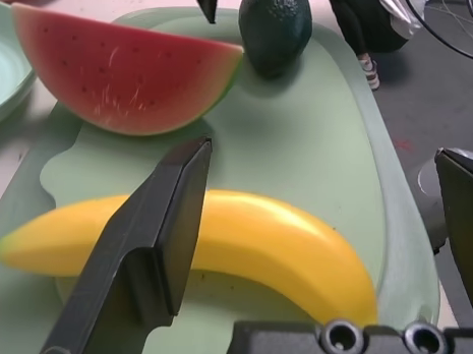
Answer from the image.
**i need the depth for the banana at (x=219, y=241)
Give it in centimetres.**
about 15.9 centimeters

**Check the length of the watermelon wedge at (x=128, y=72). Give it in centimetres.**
about 10.1 centimeters

